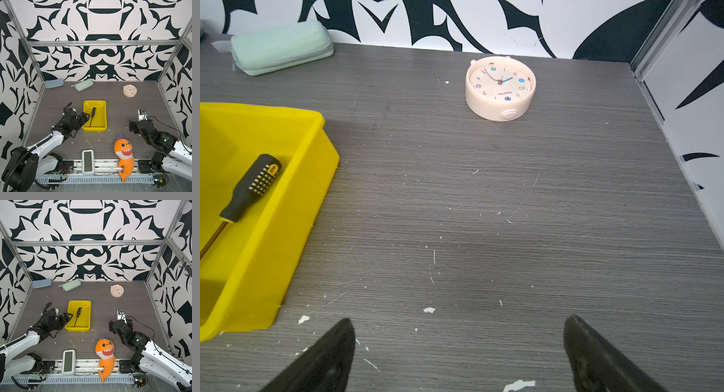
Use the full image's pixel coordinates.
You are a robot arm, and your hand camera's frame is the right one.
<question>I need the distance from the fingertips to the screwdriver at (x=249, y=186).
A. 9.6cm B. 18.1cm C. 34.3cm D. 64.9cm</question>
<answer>C. 34.3cm</answer>
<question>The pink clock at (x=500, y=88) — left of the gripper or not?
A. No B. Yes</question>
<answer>A. No</answer>
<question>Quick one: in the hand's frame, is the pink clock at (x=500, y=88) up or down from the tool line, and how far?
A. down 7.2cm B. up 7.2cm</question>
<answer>B. up 7.2cm</answer>
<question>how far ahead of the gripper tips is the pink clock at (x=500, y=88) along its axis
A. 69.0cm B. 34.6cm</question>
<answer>B. 34.6cm</answer>
